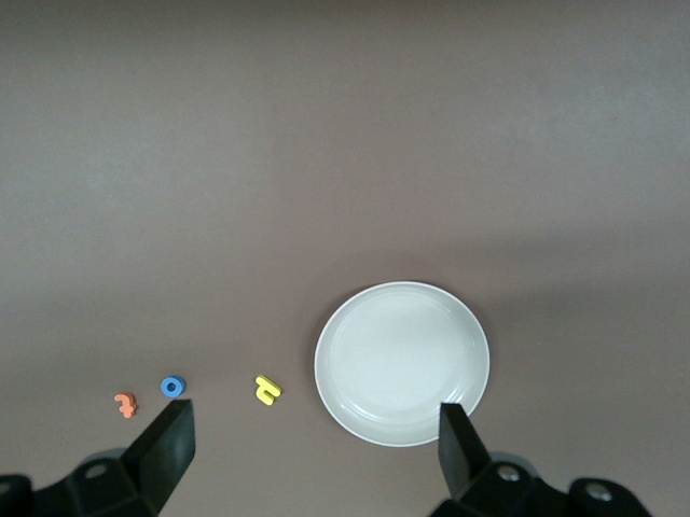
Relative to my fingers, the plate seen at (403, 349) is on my right.
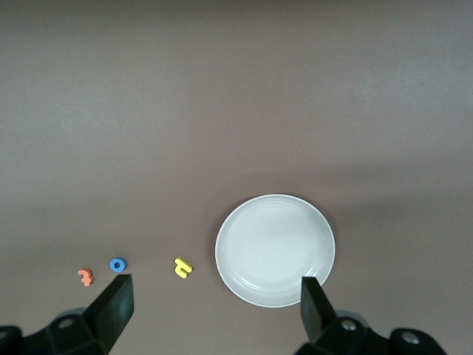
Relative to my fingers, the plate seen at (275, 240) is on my right.
